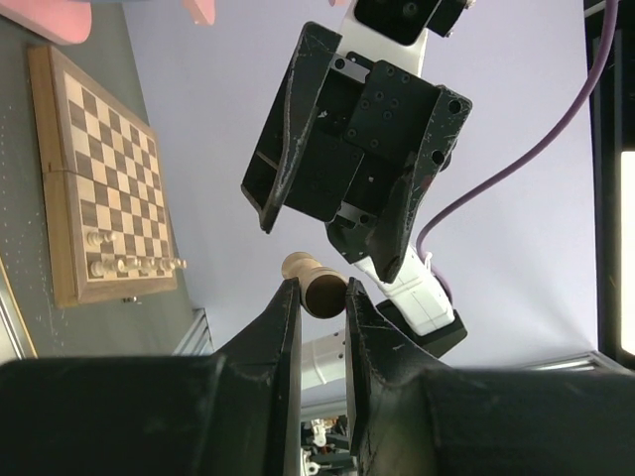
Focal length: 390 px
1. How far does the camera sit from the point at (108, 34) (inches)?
24.7 inches.
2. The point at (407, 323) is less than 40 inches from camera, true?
Yes.
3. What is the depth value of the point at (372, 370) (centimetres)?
6.7 centimetres.
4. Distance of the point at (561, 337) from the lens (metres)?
0.945 metres.
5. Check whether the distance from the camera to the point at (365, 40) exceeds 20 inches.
No.
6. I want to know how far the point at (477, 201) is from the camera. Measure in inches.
34.6 inches.
